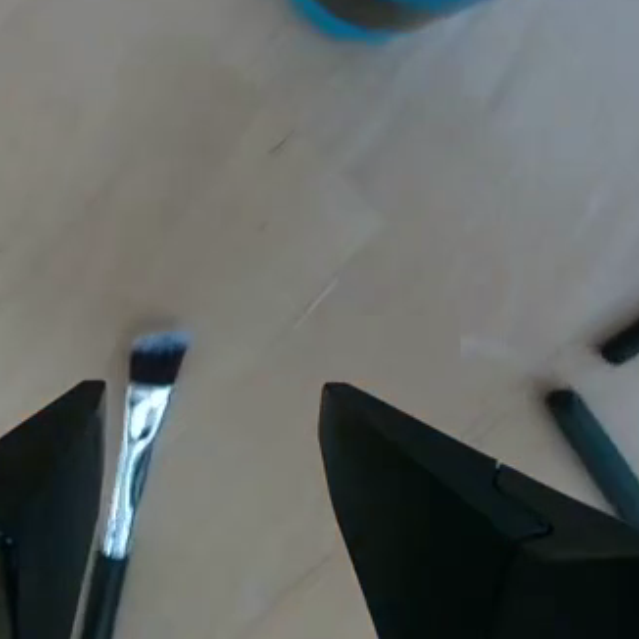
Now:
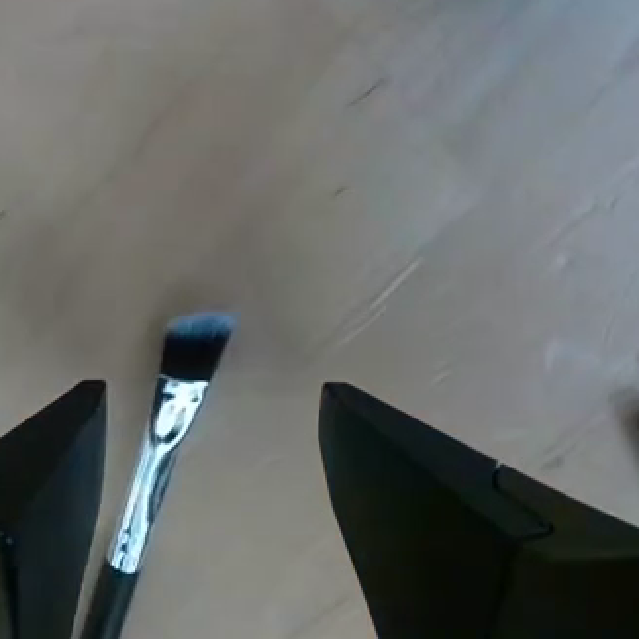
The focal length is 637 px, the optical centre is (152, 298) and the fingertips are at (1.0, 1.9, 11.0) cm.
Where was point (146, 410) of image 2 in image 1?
[124, 413]
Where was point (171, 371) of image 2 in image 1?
[141, 378]
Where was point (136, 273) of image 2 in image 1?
[107, 296]
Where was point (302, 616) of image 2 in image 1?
[274, 590]
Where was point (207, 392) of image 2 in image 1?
[172, 395]
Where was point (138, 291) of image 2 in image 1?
[111, 308]
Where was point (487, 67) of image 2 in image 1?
[372, 120]
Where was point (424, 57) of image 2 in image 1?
[321, 115]
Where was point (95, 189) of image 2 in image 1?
[70, 232]
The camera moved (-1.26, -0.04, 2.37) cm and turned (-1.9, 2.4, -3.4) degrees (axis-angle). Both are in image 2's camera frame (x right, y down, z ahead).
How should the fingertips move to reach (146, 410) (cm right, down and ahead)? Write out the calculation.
Match in image 1: (124, 413)
Lens distortion: small
With the camera's turn undone = (124, 413) rotated by (1.9, -2.4, 3.4) degrees = (91, 389)
Disparity in x = 91 - 146 = -55 px
Pixels from centre = 91 - 152 = -61 px
Depth = (focal length * move right - pixels from centre * move ahead) / disparity = (637 * (-1.26) - (-61) * 2.37) / (-55) = (-802.62 - (-144.57)) / (-55) = -658.05 / (-55) = 12.0 cm
Right of the camera = (x - centre x) * depth / focal length = (146 - 152) * 12.0 / 637 = -0.1 cm
Down from the camera = (y - centre y) * depth / focal length = (410 - 298) * 12.0 / 637 = 2.1 cm
From the fingertips = (right, down, depth) - fingertips = (-0.1, 2.1, 12.0) - (1.0, 1.9, 11.0) = (-1.1, 0.2, 1.0) cm
Is that point where the fingertips would close? maybe
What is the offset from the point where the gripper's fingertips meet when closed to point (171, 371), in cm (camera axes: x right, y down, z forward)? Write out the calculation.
Match in image 1: (141, 378)
Lens distortion: small
With the camera's turn undone = (141, 378) rotated by (1.9, -2.4, 3.4) degrees = (110, 355)
Disparity in x = 110 - 171 = -61 px
Pixels from centre = 110 - 152 = -42 px
Depth = (focal length * move right - pixels from centre * move ahead) / disparity = (637 * (-1.26) - (-42) * 2.37) / (-61) = (-802.62 - (-99.54)) / (-61) = -703.08 / (-61) = 11.5 cm
Right of the camera = (x - centre x) * depth / focal length = (171 - 152) * 11.5 / 637 = 0.3 cm
Down from the camera = (y - centre y) * depth / focal length = (371 - 298) * 11.5 / 637 = 1.3 cm
From the fingertips = (right, down, depth) - fingertips = (0.3, 1.3, 11.5) - (1.0, 1.9, 11.0) = (-0.7, -0.6, 0.5) cm
Is that point where the fingertips would close? maybe
